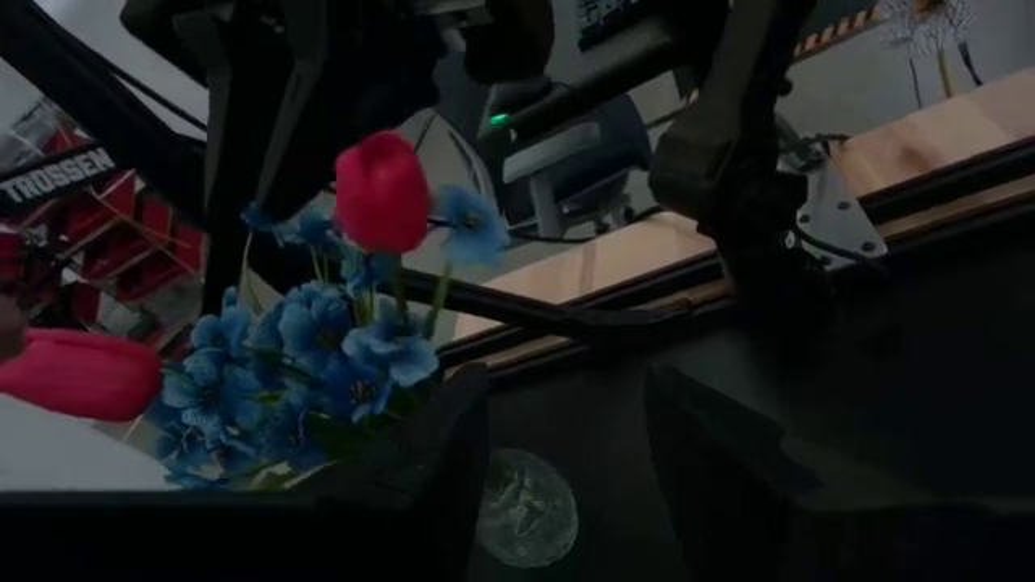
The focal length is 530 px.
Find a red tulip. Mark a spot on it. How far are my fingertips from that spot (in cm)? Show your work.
Where the fingertips would meet: pixel (572, 382), depth: about 10.9 cm
Red tulip: pixel (382, 210), depth: about 18.3 cm
Ahead = object depth - fingertip depth = 18.3 - 10.9 = 7.4 cm
Right of the fingertips: about -5.9 cm
Down from the fingertips: about -4.7 cm
Straight-line distance = sqrt(ahead^2 + right^2 + down^2) = sqrt(7.4^2 + (-5.9)^2 + (-4.7)^2) = 10.6 cm
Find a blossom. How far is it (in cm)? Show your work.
Location: (476, 243)
Edge pixels: (471, 263), (474, 192)
Apparent size = sqrt((474 - 471)^2 + (263 - 192)^2) = 71 px
Real size: about 2.9 cm
Distance from the camera = focal length * real size / apparent size = 530 * 2.9 / 71 = 21.6 cm
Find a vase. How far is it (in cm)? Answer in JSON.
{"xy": [529, 514], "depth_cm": 35.2}
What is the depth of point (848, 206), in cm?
42.7
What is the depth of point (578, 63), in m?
0.854
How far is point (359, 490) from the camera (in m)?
0.057
